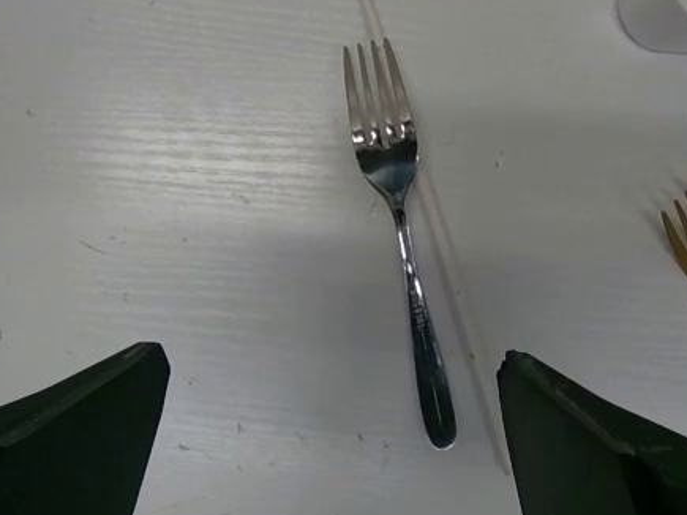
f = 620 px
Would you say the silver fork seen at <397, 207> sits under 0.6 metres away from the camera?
Yes
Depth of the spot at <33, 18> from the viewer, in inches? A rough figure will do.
10 inches, roughly.
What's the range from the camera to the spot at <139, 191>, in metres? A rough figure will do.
That's 0.25 metres.
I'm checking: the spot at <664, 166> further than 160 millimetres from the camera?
Yes
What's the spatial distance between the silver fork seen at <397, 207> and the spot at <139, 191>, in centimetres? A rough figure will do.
They're about 10 centimetres apart.
